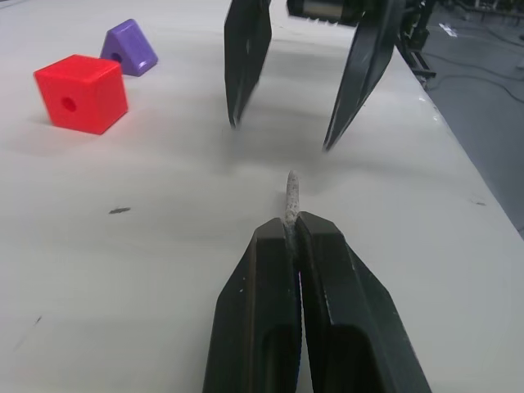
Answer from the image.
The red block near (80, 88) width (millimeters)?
about 39 millimeters
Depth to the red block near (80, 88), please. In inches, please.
about 5.9 inches
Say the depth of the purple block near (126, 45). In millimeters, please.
about 212 millimeters
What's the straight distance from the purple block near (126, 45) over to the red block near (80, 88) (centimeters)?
about 7.9 centimeters
